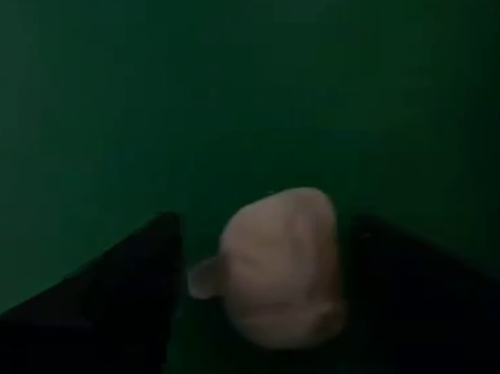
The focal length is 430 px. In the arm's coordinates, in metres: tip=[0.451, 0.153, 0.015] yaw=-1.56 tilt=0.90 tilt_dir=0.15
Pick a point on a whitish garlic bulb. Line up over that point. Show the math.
Whitish garlic bulb: at (279, 265)
Where the gripper would land: (273, 234)
Offset right in the image ≈ 0.002 m
Offset up in the image ≈ -0.012 m
Image right, in the arm's axes = (cos(yaw), sin(yaw)) = (cos(-1.56), sin(-1.56)) = (0.011, -1.000)
Image up, in the arm's axes = (-sin(yaw), cos(yaw)) = (1.000, 0.011)
Move = offset right × image right + offset up × image up = 0.002 × (0.011, -1.000) + (-0.012) × (1.000, 0.011) = (-0.012, -0.002) m
Target = tip + move = (0.451, 0.153) + (-0.012, -0.002) = (0.439, 0.151) m
Distance to move = √((-0.012)² + (-0.002)²) = 0.012 m
Lined up before the move (within 0.02 m)? 0.012 < 0.02, so yes
